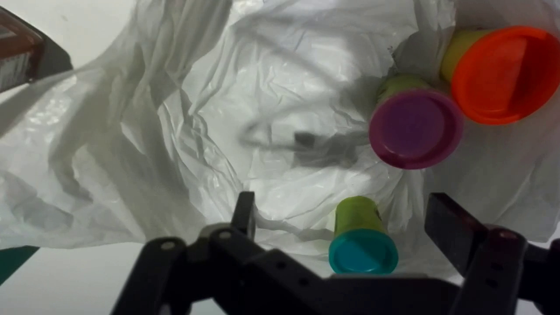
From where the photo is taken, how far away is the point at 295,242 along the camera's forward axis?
0.894ft

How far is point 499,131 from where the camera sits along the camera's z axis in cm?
20.8

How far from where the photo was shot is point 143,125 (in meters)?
0.21

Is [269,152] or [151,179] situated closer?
[151,179]

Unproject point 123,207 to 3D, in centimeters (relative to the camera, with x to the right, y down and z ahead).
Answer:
(-10.0, 3.0, 20.2)

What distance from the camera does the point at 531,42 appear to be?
0.518ft

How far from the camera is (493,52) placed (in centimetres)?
16.3

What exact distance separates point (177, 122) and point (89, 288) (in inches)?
11.57

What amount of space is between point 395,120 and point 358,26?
0.217 ft

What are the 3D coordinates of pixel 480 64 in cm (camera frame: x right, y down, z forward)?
(10.3, -4.9, 16.6)

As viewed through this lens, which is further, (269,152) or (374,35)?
(269,152)

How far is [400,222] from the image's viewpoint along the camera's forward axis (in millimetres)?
270

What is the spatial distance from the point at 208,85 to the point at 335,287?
0.591ft

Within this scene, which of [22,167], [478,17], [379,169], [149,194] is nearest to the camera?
[22,167]

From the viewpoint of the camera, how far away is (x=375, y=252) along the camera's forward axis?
0.23m

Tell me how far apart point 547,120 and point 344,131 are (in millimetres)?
117

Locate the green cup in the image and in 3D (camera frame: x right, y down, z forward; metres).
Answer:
(362, 238), at (0.057, 0.056, 0.228)

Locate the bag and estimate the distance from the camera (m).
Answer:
[109,149], 0.189 m

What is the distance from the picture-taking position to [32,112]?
0.478ft
